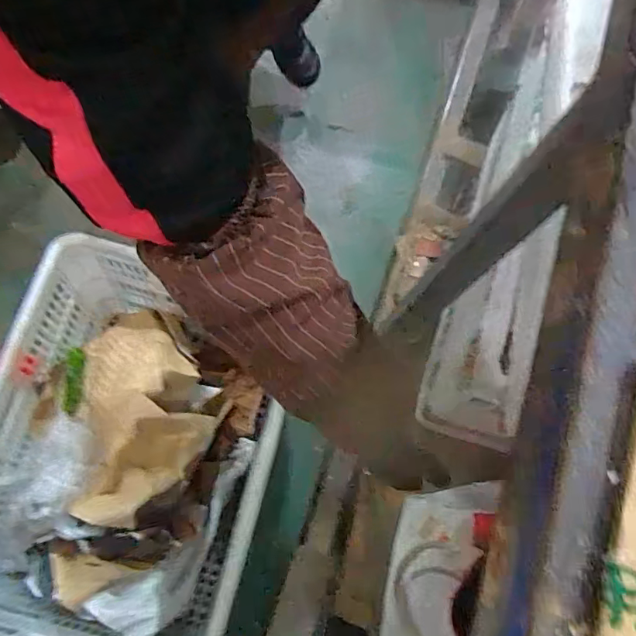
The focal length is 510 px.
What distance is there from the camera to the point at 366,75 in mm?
1430

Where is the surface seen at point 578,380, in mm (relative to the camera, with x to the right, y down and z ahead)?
(121, 31, 248)

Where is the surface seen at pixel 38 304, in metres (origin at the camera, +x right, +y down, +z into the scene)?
(-0.436, -0.019, 0.757)

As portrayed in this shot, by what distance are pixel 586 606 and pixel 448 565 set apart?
0.568 meters

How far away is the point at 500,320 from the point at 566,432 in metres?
0.401

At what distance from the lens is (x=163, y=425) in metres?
0.800

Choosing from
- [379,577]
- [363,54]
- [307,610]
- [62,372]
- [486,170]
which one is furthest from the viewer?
[363,54]

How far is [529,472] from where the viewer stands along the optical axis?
0.842 feet

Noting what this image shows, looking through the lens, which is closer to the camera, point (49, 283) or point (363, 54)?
point (49, 283)

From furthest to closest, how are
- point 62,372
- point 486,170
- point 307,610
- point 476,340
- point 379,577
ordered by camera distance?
point 486,170 > point 62,372 > point 379,577 > point 307,610 > point 476,340

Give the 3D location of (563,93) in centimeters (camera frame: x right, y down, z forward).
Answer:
(28.3, -25.7, 65.7)

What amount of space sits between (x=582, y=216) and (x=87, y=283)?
78.4 centimetres

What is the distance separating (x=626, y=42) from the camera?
346mm

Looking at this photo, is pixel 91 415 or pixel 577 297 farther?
pixel 91 415

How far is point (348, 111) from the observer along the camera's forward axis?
1409 millimetres

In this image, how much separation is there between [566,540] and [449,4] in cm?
147.5

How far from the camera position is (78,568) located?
720mm

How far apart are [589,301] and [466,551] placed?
0.574 m

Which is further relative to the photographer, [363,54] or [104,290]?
[363,54]

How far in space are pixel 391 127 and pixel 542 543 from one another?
1318mm

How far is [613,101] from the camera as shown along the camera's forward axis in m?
0.328

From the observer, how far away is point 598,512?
0.729 feet

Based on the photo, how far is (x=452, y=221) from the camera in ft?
3.248
